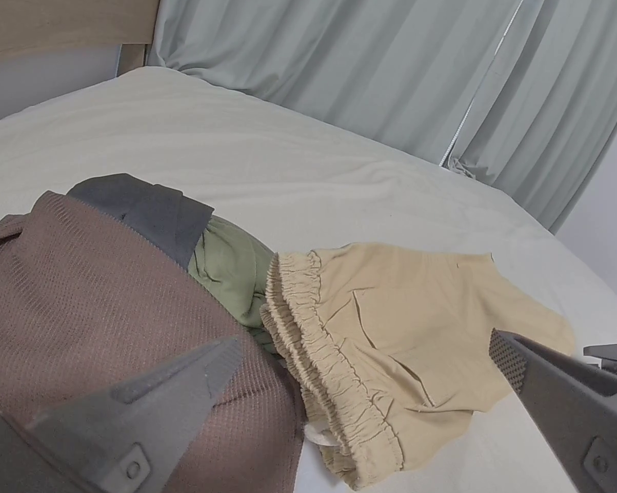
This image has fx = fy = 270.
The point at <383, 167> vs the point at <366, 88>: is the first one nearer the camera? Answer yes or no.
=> yes
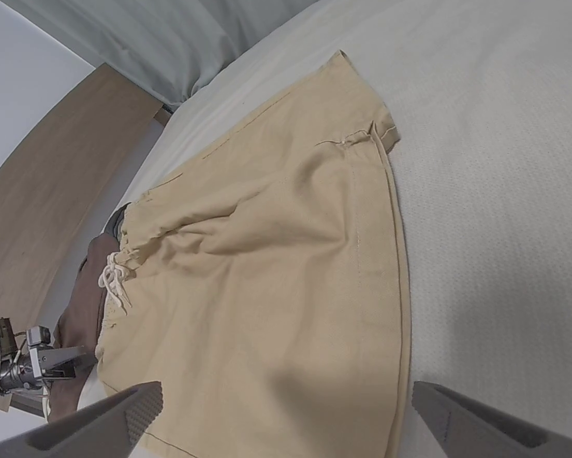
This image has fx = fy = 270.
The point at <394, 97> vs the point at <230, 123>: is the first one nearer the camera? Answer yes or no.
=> yes
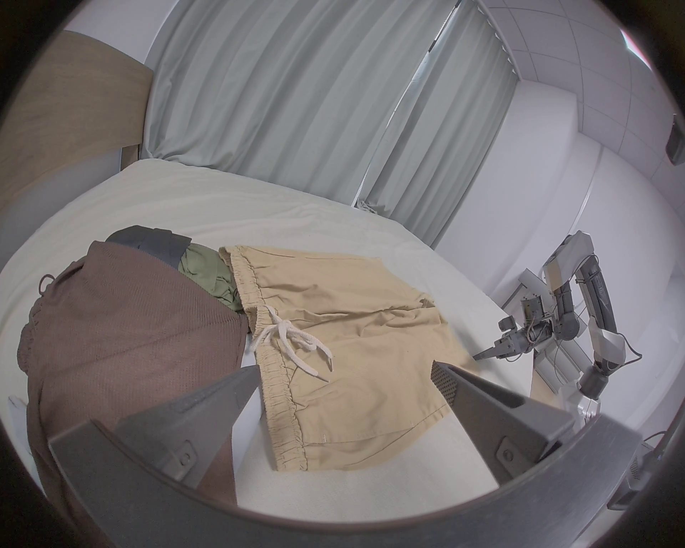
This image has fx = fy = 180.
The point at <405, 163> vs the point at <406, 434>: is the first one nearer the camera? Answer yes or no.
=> no
